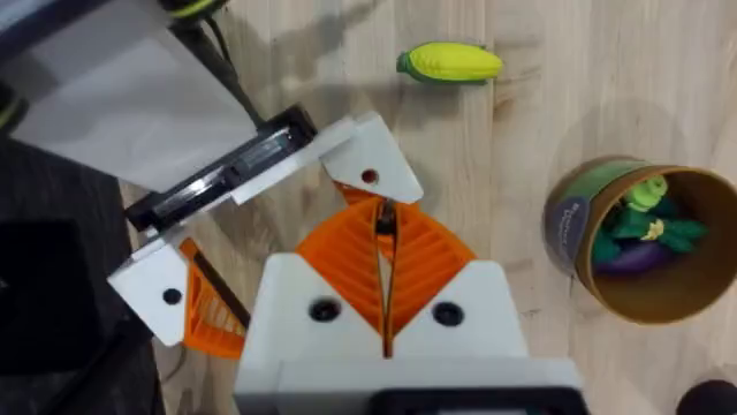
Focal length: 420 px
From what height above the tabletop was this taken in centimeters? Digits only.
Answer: 40
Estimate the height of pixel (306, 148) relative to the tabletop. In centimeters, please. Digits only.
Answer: 19
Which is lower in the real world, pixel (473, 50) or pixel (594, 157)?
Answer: pixel (594, 157)
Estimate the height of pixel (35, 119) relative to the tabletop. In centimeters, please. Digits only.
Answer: 27
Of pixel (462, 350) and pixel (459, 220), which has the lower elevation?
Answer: pixel (459, 220)
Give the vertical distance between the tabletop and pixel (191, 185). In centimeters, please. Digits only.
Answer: 19
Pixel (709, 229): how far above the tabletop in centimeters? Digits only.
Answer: 7
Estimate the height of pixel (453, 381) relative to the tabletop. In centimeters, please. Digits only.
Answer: 33
